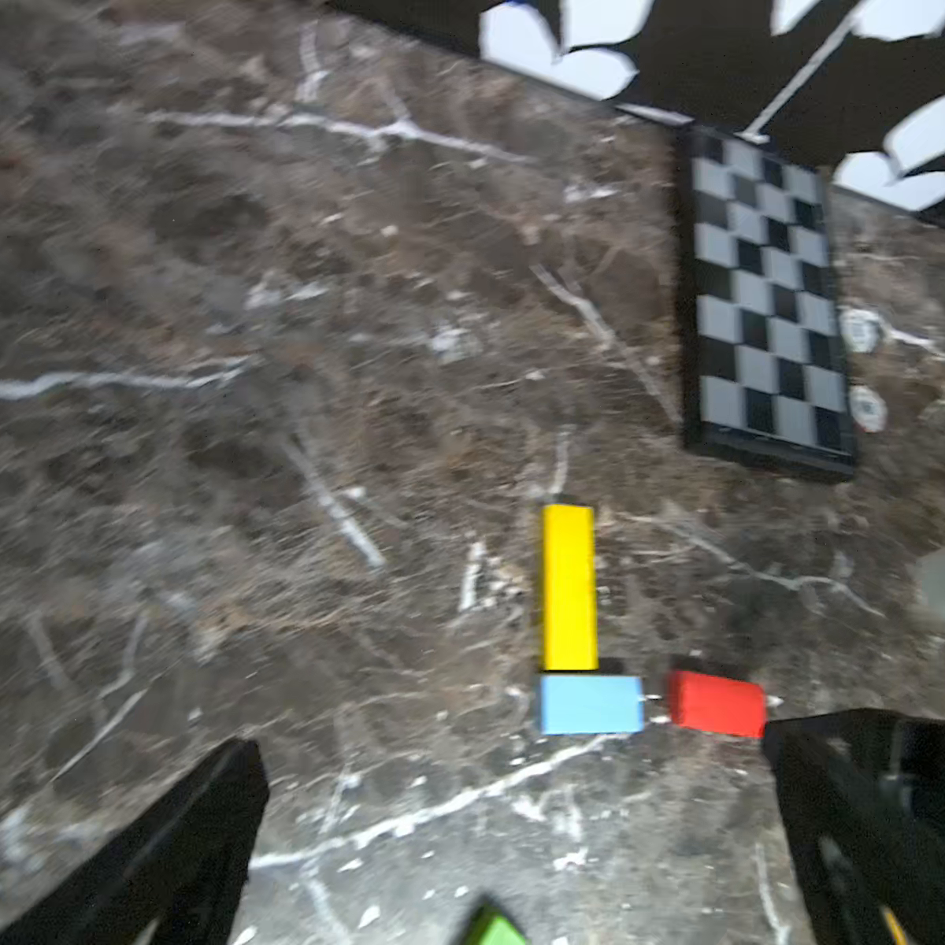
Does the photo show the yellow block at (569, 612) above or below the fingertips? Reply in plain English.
The yellow block at (569, 612) appears above the fingertips in the photo.
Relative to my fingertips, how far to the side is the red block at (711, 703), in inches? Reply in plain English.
4.7 inches right, roughly.
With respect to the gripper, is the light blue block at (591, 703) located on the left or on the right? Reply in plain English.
I'd say right.
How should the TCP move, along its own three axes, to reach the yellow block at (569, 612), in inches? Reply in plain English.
Move the gripper 1.3 inches right, 4.9 inches down and 6.8 inches forward.
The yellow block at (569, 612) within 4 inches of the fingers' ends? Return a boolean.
false
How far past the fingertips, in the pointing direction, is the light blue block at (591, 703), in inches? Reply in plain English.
About 5.6 inches.
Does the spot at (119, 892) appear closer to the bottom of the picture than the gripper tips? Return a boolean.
True.
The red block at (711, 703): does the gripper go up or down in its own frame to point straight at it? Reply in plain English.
In the tool frame, the vertical direction toward the red block at (711, 703) is down.
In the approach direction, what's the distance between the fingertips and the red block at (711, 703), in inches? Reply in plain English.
Approximately 6.2 inches.
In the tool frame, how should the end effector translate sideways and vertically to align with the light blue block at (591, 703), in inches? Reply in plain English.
It's 1.7 inches right and 6.2 inches down.
